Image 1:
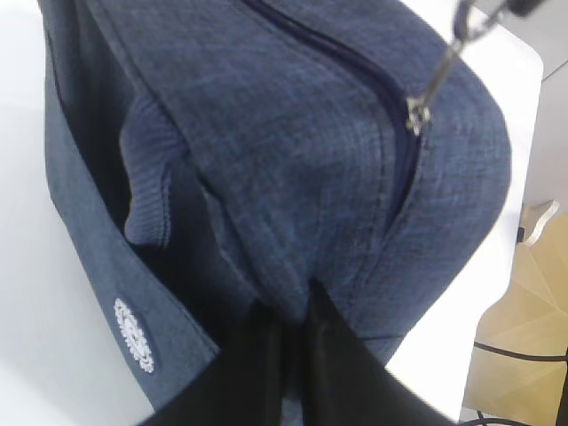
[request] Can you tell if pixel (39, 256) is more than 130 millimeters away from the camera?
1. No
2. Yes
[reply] 2. Yes
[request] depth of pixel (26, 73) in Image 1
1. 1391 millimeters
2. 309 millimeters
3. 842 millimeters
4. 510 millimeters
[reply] 2. 309 millimeters
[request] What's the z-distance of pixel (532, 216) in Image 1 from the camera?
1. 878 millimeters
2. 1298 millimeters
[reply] 2. 1298 millimeters
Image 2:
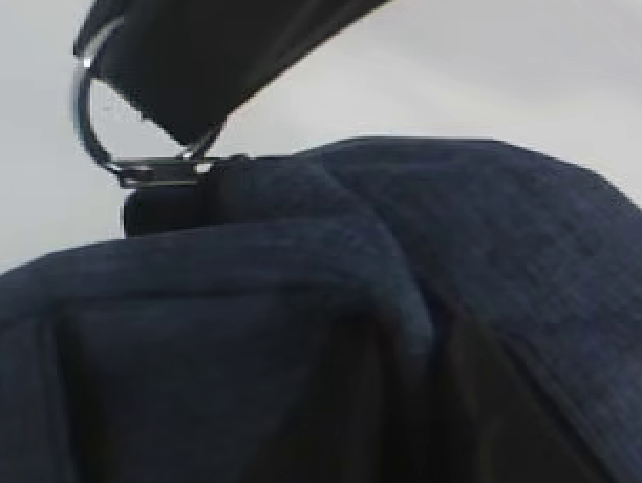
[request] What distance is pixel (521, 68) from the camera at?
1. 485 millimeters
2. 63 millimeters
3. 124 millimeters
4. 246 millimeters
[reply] 1. 485 millimeters
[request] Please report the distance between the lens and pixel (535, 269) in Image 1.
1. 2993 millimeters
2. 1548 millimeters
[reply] 2. 1548 millimeters
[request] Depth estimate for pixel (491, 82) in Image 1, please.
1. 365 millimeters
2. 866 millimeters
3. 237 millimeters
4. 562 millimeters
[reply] 4. 562 millimeters
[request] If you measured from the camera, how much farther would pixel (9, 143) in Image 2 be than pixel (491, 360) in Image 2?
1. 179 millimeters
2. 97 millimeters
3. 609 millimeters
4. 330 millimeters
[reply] 4. 330 millimeters
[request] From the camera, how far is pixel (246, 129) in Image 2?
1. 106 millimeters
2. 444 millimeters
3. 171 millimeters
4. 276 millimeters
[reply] 2. 444 millimeters
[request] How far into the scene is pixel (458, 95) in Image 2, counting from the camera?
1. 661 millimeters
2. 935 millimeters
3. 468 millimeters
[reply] 3. 468 millimeters
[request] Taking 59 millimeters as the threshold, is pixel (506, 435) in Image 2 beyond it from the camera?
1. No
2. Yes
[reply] 2. Yes
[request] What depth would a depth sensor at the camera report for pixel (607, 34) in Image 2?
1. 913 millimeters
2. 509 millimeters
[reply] 2. 509 millimeters
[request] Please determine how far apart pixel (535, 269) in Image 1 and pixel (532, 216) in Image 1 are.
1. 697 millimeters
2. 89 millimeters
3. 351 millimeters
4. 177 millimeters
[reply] 3. 351 millimeters
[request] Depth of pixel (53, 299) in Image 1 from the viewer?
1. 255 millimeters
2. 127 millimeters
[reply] 1. 255 millimeters
